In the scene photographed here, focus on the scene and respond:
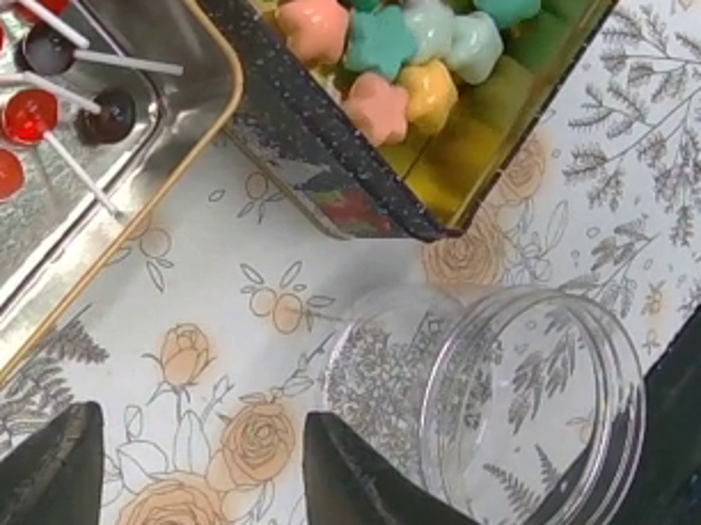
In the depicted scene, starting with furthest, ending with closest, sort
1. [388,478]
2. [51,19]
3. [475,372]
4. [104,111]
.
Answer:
1. [475,372]
2. [104,111]
3. [51,19]
4. [388,478]

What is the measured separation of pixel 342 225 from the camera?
28.2 cm

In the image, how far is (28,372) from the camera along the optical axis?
0.240m

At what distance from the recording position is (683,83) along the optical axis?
1.338 ft

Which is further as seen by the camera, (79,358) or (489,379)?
(489,379)

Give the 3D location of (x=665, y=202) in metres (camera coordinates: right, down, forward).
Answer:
(0.130, -0.024, 0.403)

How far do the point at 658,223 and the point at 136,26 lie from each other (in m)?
0.252

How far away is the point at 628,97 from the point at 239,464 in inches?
8.73

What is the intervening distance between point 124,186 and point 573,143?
0.622 ft

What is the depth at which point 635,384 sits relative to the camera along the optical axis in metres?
0.389

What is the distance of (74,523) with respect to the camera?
114 millimetres

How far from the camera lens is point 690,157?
0.413m

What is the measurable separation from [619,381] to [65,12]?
26.4cm

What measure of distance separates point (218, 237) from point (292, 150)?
0.038m

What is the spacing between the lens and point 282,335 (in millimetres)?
290

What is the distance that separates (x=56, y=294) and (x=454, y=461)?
16.4 cm

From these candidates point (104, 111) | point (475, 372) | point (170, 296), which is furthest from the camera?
point (475, 372)

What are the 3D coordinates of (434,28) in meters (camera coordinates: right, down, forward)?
(0.026, -0.075, 0.302)

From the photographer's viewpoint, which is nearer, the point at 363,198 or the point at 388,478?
the point at 388,478

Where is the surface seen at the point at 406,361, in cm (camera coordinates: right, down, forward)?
(1.9, 3.5, 32.0)

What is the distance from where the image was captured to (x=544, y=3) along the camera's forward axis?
32.9 cm

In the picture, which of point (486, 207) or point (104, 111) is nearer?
point (104, 111)

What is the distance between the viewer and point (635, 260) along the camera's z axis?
15.46 inches
